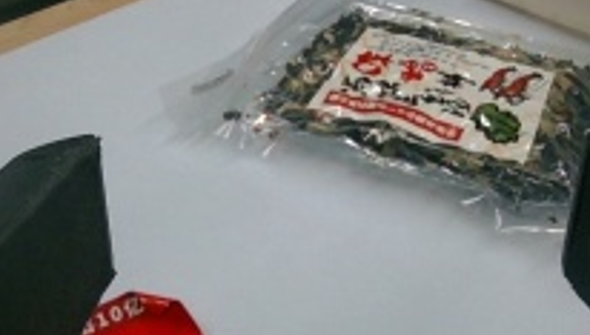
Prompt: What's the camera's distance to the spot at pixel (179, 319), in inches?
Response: 9.7in

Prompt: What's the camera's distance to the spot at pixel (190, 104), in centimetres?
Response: 35.4cm

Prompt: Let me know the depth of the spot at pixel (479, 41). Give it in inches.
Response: 15.9in

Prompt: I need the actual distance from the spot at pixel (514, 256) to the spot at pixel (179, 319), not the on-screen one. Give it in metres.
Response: 0.153m

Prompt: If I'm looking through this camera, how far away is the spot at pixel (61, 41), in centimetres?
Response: 42.5cm

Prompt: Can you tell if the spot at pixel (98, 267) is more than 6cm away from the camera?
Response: Yes

